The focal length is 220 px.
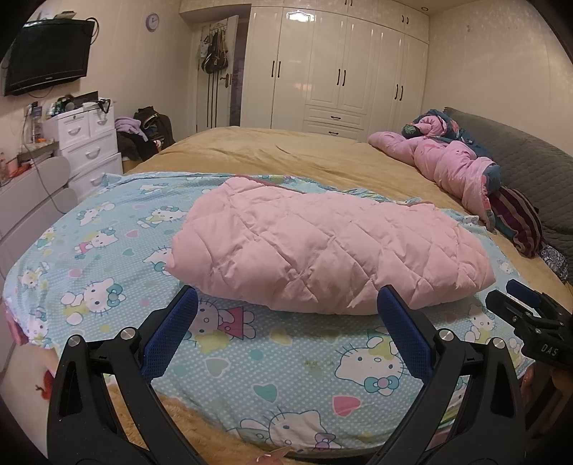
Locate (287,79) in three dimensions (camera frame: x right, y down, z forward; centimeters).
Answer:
(1.8, -181.4, 224.6)

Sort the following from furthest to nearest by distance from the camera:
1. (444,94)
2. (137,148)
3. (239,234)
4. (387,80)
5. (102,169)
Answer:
(387,80), (444,94), (137,148), (102,169), (239,234)

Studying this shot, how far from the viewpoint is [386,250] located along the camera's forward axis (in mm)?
311

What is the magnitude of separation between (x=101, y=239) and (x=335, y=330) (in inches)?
19.86

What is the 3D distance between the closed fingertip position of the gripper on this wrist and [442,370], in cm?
9.9

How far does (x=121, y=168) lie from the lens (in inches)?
51.78

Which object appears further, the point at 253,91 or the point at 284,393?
the point at 253,91

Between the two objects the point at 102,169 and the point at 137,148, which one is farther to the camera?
the point at 137,148

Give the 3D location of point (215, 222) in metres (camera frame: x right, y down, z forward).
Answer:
(-0.093, -0.008, 0.281)

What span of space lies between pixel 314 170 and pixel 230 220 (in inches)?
25.45

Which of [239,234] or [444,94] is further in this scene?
[444,94]

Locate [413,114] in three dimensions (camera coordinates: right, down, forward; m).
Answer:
(1.748, -1.566, 2.368)

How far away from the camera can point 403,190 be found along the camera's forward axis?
84.2 centimetres

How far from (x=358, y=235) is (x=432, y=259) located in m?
0.138

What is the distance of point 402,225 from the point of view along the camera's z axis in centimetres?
36.1

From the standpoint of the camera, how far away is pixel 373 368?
0.235 metres

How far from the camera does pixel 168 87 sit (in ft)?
7.146

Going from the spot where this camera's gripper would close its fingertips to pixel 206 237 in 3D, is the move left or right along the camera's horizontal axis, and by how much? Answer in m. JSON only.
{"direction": "left", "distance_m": 0.097}

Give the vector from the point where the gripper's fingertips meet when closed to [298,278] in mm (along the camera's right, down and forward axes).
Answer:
(16, 27, 134)

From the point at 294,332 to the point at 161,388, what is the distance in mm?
193

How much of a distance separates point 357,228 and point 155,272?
34.9 cm

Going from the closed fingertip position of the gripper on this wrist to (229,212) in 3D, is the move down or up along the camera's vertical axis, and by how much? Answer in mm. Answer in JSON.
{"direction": "up", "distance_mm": 58}

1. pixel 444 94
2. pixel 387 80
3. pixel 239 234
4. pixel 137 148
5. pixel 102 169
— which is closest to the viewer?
pixel 239 234

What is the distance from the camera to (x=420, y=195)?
816mm

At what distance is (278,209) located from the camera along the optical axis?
342mm

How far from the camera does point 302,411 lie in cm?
18.7

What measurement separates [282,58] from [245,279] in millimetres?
2801
